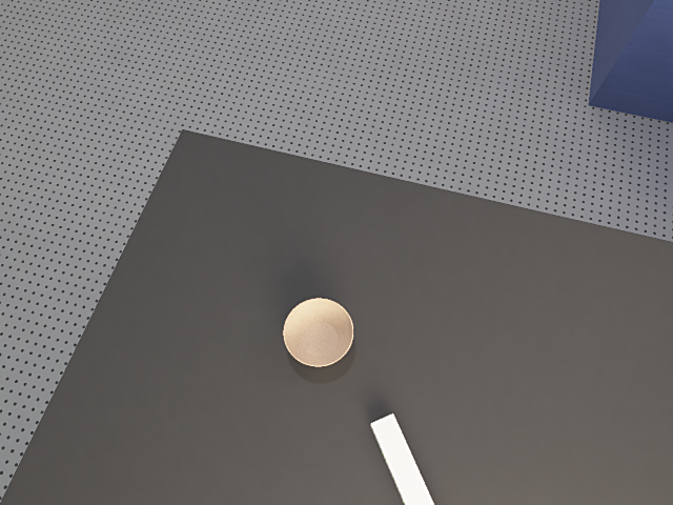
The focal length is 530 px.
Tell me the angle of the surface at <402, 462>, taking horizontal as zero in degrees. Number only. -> 0
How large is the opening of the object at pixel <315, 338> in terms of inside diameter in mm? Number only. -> 85
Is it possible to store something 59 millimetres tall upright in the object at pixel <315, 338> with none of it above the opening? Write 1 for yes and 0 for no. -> 0
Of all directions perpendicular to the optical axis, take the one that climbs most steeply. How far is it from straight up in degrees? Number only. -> 66
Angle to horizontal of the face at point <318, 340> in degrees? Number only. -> 0
